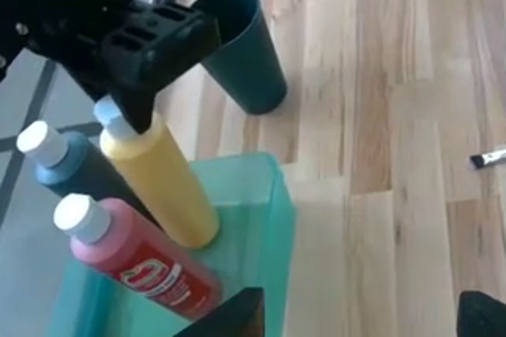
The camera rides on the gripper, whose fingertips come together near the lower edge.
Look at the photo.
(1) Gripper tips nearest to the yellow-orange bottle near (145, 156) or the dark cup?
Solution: The yellow-orange bottle.
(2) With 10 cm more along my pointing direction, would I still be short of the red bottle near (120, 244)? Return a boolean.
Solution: True
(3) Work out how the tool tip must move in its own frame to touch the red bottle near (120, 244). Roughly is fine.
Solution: 14 cm to the left, 6 cm down and 21 cm forward.
